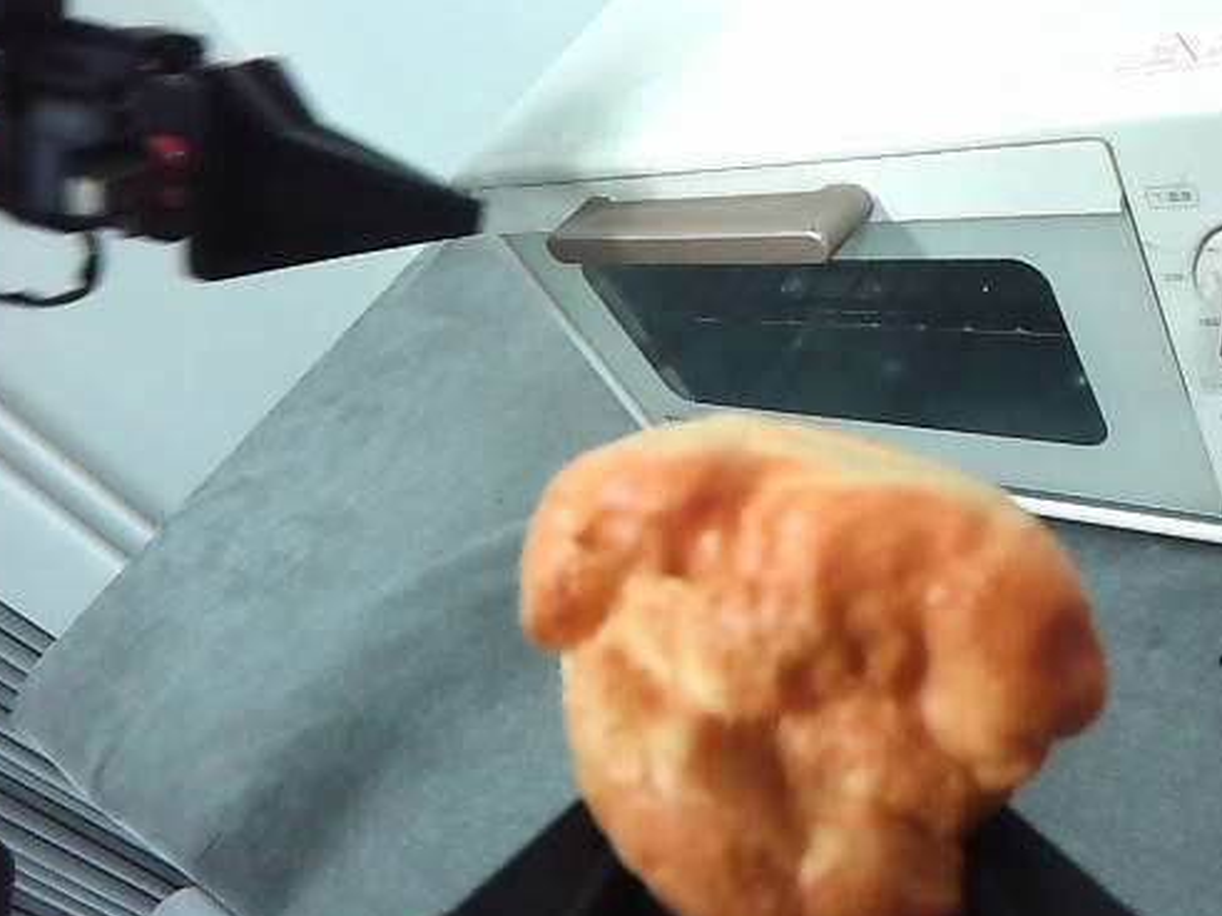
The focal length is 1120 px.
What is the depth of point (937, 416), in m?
0.457
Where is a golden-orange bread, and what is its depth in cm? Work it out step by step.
Location: (825, 635)
Endpoints: (530, 528), (996, 805)
Size in the image = sqrt((996 - 530)**2 + (805 - 528)**2) = 542 px
Actual size ~ 4.3 cm
Depth = focal length * actual size / size in the image = 1120 * 4.3 / 542 = 8.9 cm
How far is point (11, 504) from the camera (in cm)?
130.8
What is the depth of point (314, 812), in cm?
56.5
